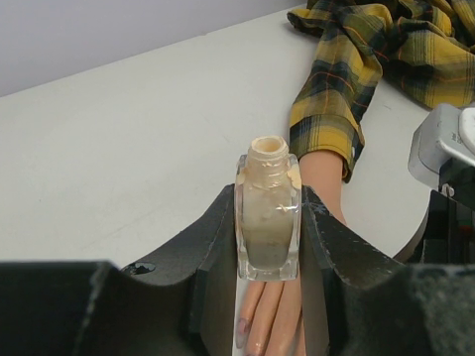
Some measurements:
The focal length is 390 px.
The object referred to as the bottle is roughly 4.7 cm long.
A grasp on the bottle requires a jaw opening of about 1.9 cm.
